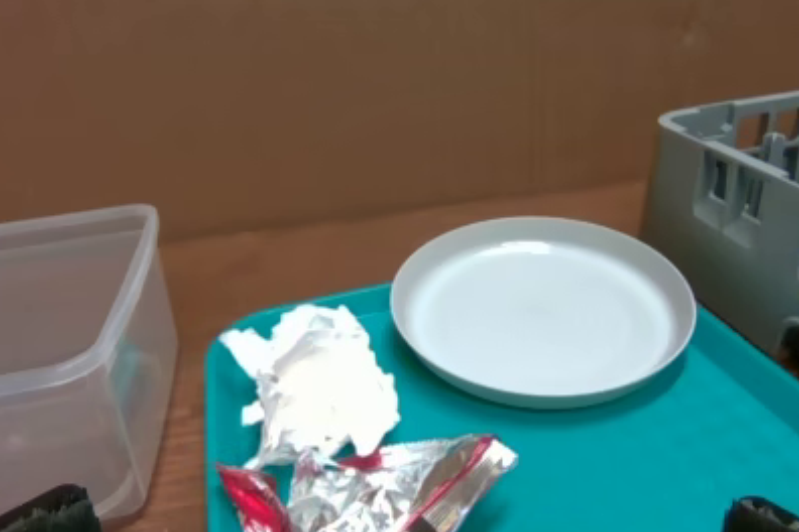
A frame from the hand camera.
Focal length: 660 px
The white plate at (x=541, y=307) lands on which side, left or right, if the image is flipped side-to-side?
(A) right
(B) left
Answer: B
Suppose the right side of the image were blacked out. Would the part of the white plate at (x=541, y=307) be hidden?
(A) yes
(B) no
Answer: A
